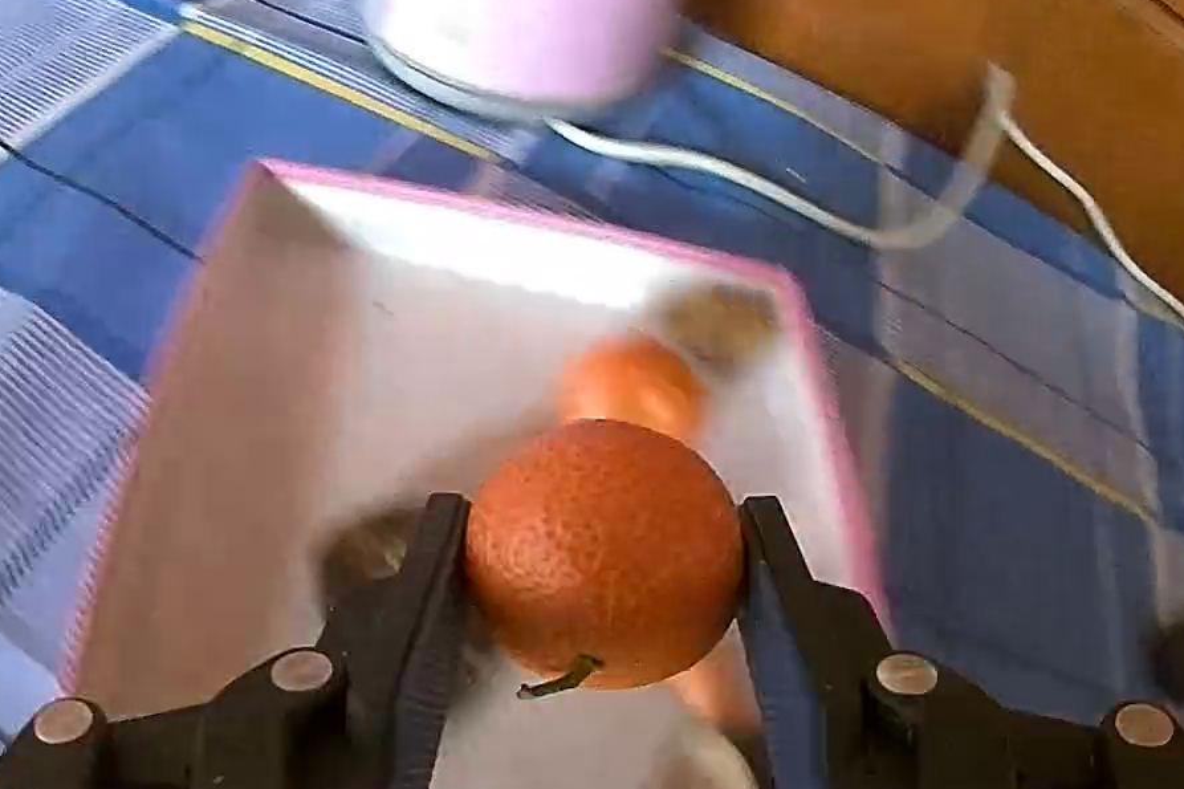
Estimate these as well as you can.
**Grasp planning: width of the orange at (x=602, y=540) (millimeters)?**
35 millimetres

